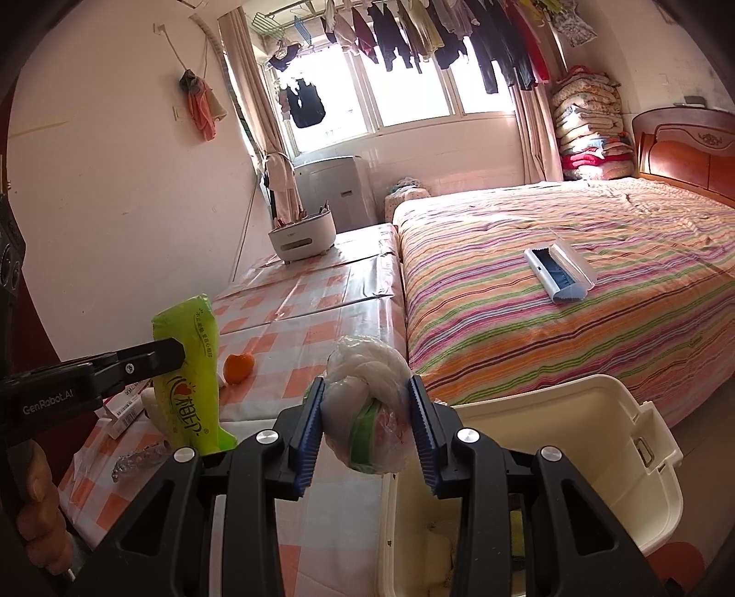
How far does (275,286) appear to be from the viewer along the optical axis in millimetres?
697

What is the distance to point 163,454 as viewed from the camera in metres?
0.238

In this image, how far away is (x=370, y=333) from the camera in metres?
0.380

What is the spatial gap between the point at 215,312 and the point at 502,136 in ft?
9.347

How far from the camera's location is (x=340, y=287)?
0.561m

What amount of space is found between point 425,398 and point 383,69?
9.699ft

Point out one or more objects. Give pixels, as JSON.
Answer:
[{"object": "cream bin", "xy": [619, 459]}]

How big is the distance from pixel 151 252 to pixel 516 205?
4.156ft

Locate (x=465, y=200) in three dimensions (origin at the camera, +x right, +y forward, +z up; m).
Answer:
(0.412, 1.078, 0.472)

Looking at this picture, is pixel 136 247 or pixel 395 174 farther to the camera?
pixel 395 174

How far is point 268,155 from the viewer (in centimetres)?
153.4

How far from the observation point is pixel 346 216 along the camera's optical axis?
6.965 feet

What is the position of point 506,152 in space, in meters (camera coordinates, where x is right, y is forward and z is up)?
(1.366, 2.214, 1.583)

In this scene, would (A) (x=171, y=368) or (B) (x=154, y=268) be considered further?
(B) (x=154, y=268)

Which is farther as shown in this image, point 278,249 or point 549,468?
point 278,249

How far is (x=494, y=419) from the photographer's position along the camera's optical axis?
0.685 feet

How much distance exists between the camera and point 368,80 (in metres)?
2.017

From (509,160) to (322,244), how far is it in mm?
2457
